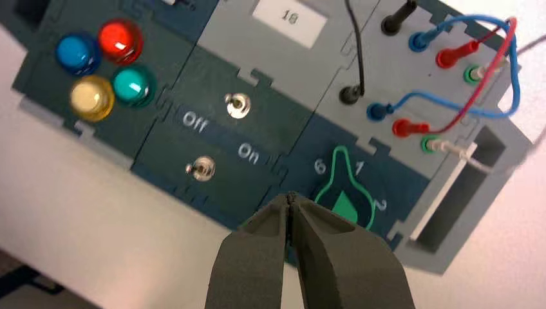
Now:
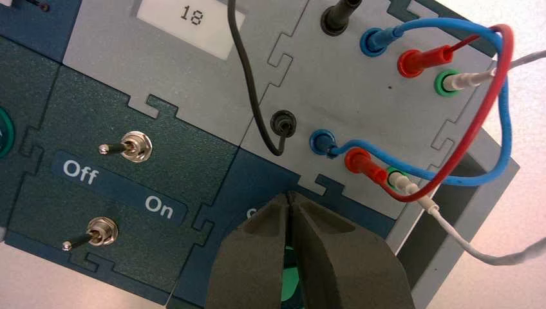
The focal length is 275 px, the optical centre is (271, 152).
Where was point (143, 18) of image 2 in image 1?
[256, 17]
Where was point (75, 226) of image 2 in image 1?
[184, 163]
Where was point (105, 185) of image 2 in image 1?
[211, 133]
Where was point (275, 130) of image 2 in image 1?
[342, 100]
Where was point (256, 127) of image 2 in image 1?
[328, 97]
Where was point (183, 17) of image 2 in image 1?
[284, 18]
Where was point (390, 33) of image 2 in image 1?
[432, 32]
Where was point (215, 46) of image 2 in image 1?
[304, 39]
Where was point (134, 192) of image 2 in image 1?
[232, 140]
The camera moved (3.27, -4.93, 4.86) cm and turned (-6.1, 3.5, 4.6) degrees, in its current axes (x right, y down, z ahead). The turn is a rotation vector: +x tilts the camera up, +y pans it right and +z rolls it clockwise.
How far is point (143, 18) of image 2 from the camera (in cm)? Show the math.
Same point in image 1: (256, 17)
Lens distortion: small
With the camera's turn undone = (256, 17) rotated by (6.1, -3.5, -4.6) degrees = (225, -20)
Shift in x = 225 − 143 = 82 px
Pixels from centre = 225 − 271 = -46 px
Depth = (focal length × move right − pixels from centre × move ahead) / shift = (275 × 3.27 − (-46) × 4.86) / 82 = (899.25 − (-223.56)) / 82 = 1122.81 / 82 = 13.7 cm
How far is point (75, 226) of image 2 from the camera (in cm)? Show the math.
Same point in image 1: (184, 163)
Lens distortion: small
With the camera's turn undone = (184, 163) rotated by (6.1, -3.5, -4.6) degrees = (165, 141)
Shift in x = 165 − 75 = 90 px
Pixels from centre = 165 − 271 = -106 px
Depth = (focal length × move right − pixels from centre × move ahead) / shift = (275 × 3.27 − (-106) × 4.86) / 90 = (899.25 − (-515.16)) / 90 = 1414.41 / 90 = 15.7 cm
